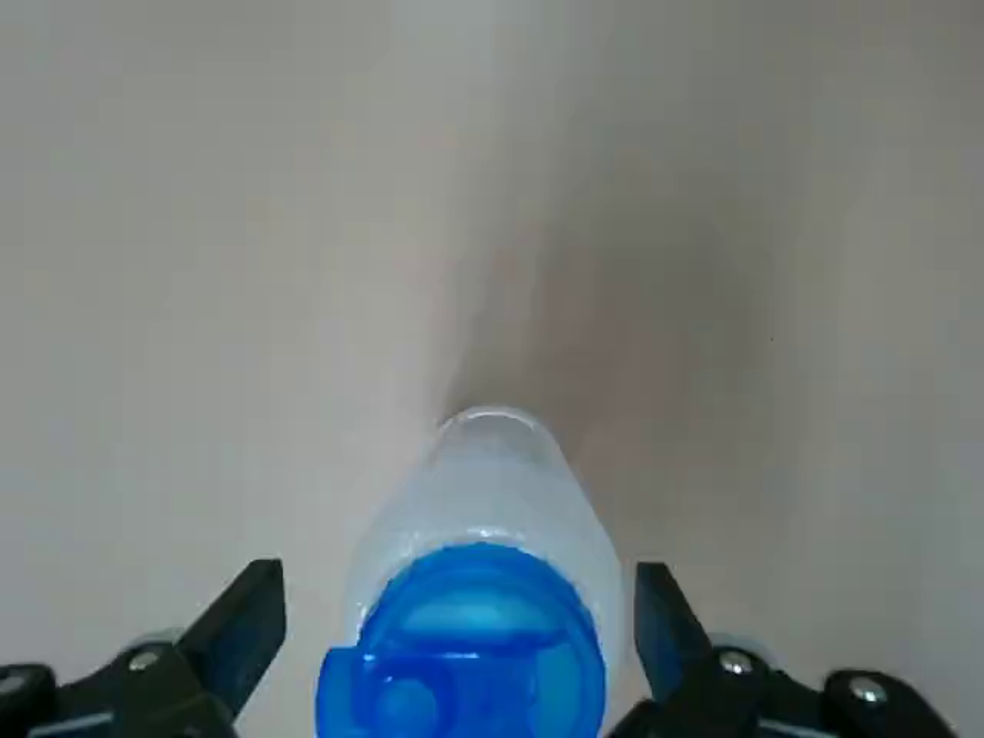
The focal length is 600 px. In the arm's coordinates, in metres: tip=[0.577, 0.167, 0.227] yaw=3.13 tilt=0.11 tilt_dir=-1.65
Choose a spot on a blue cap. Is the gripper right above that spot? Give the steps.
Blue cap: pixel (463, 648)
Where the gripper would land: (463, 570)
Offset right in the picture ≈ 0.002 m
Offset up in the picture ≈ -0.009 m
Picture right, in the arm's axes = (cos(yaw), sin(yaw)) = (cos(3.13), sin(3.13)) = (-1.000, 0.012)
Picture up, in the arm's axes = (-sin(yaw), cos(yaw)) = (-0.012, -1.000)
Move = offset right × picture right + offset up × picture up = 0.002 × (-1.000, 0.012) + (-0.009) × (-0.012, -1.000) = (-0.002, 0.009) m
New position = tip + move = (0.577, 0.167) + (-0.002, 0.009) = (0.575, 0.176) m
Distance to move = √((-0.002)² + 0.009²) = 0.009 m
Lined up (within 0.02 m)? 0.009 < 0.02, so yes
